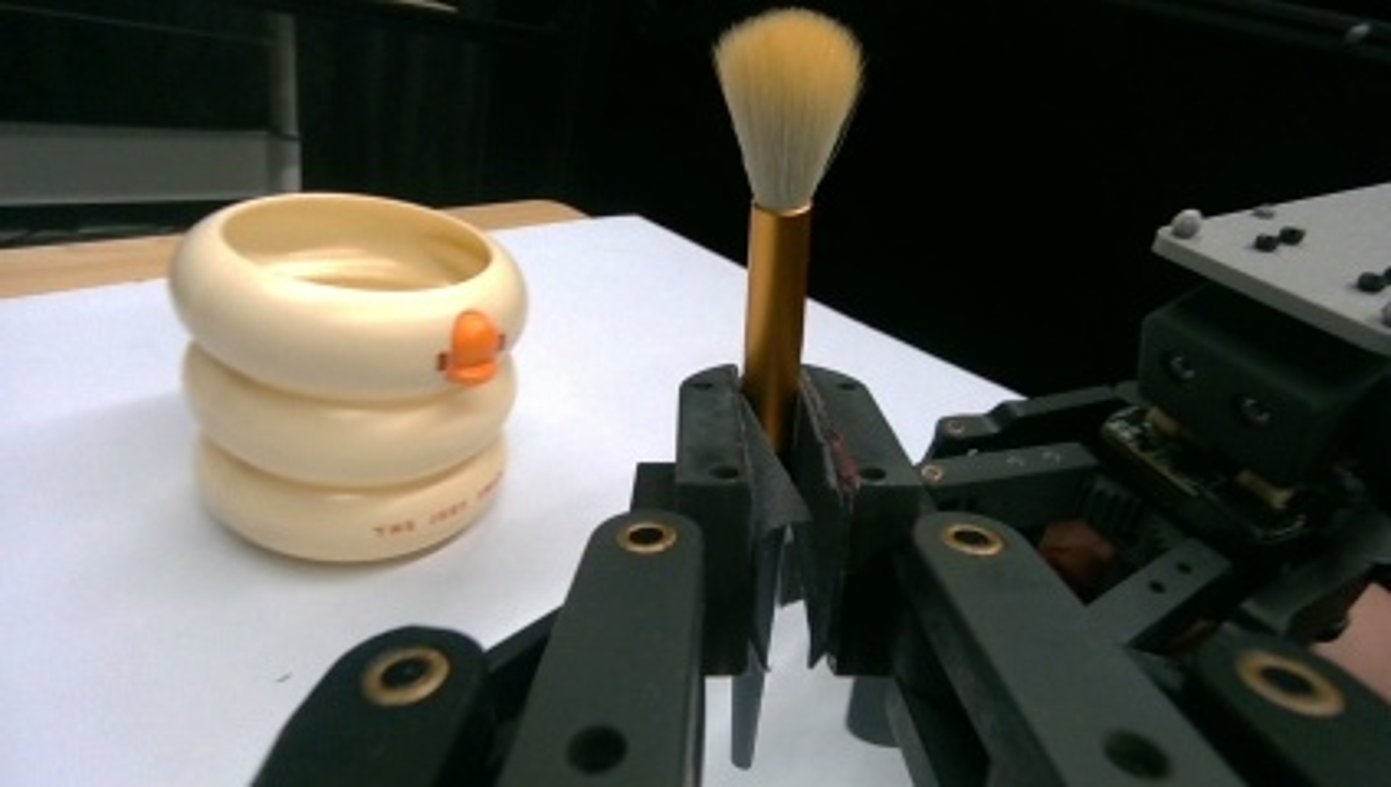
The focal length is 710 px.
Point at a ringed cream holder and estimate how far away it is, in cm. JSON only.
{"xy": [349, 300], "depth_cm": 19.3}
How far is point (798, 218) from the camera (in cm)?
9.3
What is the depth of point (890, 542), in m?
0.078
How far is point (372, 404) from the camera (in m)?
0.207
